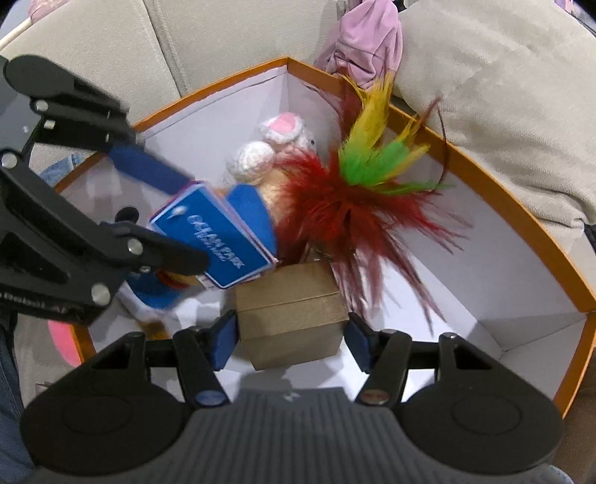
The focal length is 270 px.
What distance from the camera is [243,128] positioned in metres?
0.221

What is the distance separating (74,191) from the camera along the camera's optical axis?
14.6 centimetres

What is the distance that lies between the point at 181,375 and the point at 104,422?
0.092 feet

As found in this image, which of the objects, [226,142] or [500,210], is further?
[226,142]

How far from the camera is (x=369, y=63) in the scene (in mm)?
299

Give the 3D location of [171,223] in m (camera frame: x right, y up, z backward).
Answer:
(-0.055, 0.013, -0.116)

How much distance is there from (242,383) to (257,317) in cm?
8.7

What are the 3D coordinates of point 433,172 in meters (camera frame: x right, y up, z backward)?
(0.086, 0.049, -0.152)

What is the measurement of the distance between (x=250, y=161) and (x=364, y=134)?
0.077 m

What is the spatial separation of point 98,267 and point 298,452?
7.9 cm

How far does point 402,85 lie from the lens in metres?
0.306

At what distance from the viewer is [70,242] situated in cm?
6.9

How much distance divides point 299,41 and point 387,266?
35.1cm

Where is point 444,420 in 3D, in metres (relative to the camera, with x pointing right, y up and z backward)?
(0.031, -0.034, -0.043)

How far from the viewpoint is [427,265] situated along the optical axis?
8.60 inches

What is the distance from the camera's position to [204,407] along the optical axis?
5.2 cm

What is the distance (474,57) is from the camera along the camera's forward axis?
22.9cm

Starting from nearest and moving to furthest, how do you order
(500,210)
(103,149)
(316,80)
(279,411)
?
(279,411) < (103,149) < (500,210) < (316,80)

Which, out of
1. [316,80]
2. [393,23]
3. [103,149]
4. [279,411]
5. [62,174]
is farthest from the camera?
[393,23]

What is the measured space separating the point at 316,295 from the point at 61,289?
11.2 centimetres

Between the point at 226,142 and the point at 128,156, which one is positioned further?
the point at 226,142

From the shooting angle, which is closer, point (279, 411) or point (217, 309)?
point (279, 411)

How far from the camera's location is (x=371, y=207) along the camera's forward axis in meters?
0.160
